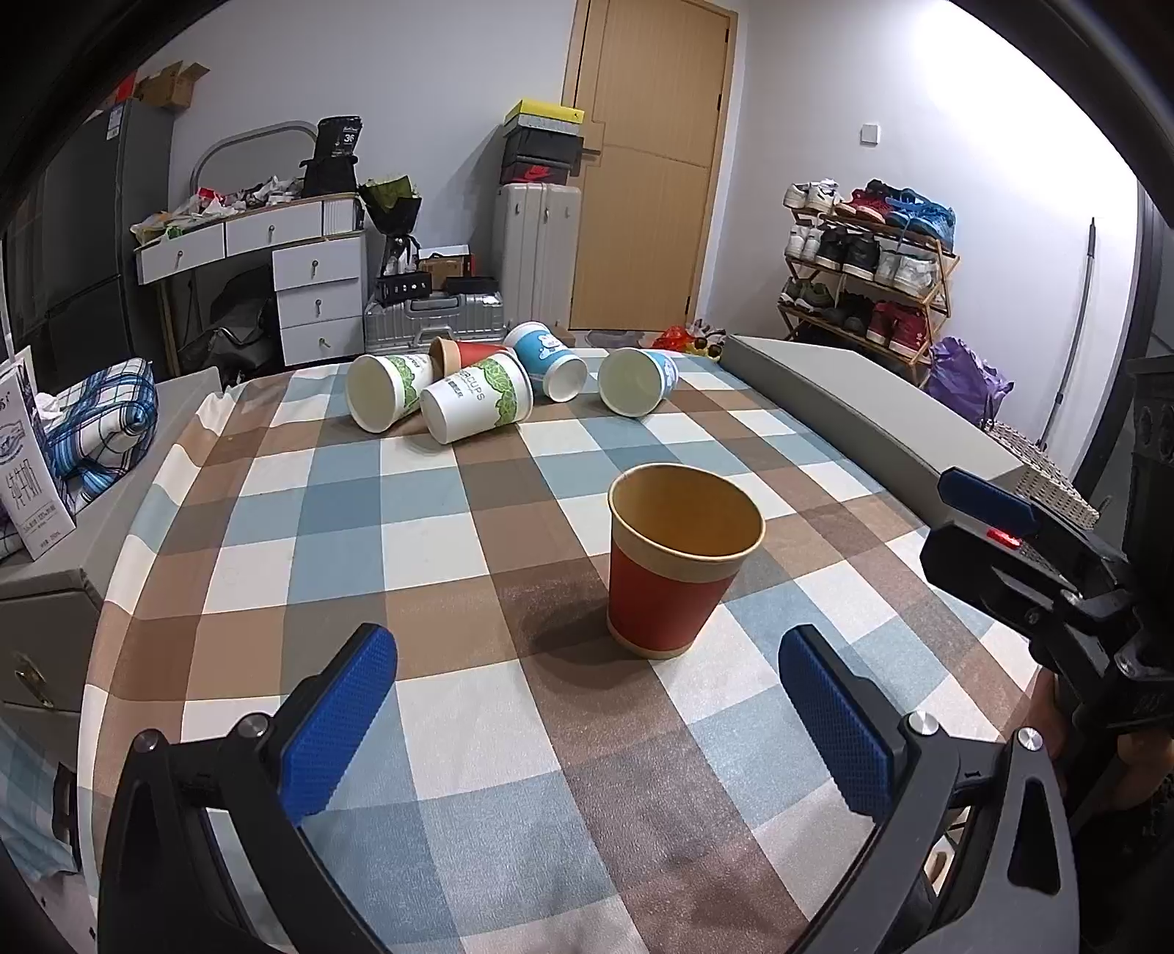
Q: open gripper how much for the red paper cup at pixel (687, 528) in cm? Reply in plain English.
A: The real width of the red paper cup at pixel (687, 528) is roughly 5.8 centimeters.
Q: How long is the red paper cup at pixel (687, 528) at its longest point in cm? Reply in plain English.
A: The object referred to as the red paper cup at pixel (687, 528) is roughly 9.4 centimeters long.
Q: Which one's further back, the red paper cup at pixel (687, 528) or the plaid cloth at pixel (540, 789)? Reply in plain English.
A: Of the red paper cup at pixel (687, 528) and the plaid cloth at pixel (540, 789), the more remote from the camera is the red paper cup.
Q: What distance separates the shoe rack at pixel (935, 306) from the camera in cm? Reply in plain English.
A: Along the camera's viewing axis, the shoe rack at pixel (935, 306) is 103.8 centimeters out.
